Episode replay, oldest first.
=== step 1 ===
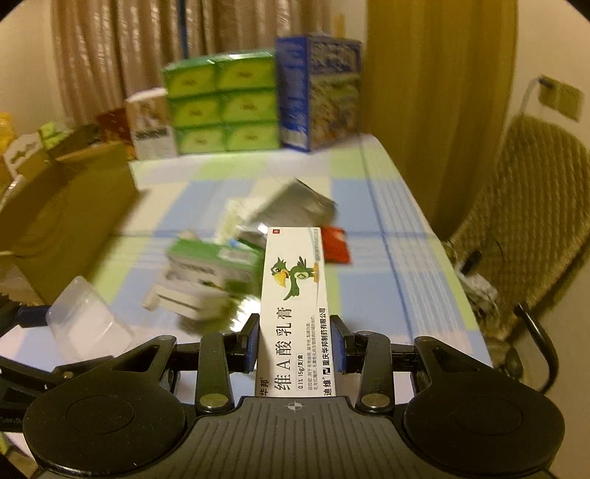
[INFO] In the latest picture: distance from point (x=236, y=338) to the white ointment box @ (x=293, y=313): 1.5 inches.
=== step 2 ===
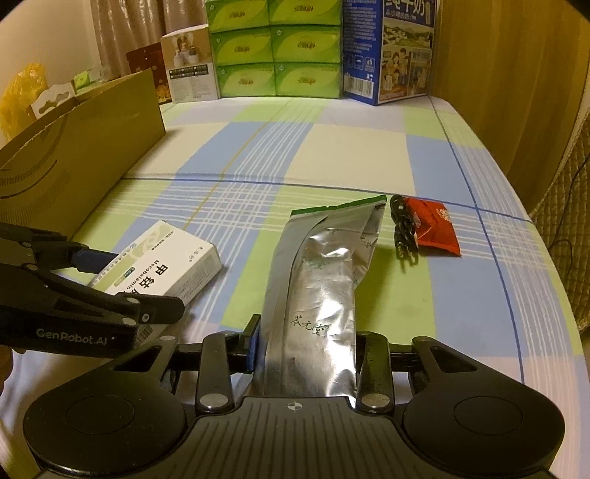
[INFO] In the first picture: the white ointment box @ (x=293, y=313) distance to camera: 5.2 inches.
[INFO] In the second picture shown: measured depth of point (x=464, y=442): 1.5 inches.
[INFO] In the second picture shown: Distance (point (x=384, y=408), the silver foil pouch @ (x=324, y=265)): 2.5 inches.
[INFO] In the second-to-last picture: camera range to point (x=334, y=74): 21.2 inches.
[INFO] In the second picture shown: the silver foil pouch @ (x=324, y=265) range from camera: 4.2 inches.
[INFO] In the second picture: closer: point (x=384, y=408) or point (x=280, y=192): Point (x=384, y=408).
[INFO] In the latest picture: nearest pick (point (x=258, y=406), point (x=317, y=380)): Point (x=258, y=406).
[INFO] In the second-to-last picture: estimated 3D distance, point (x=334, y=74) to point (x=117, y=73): 57.4 inches.
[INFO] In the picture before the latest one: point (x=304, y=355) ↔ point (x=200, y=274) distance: 8.4 inches.
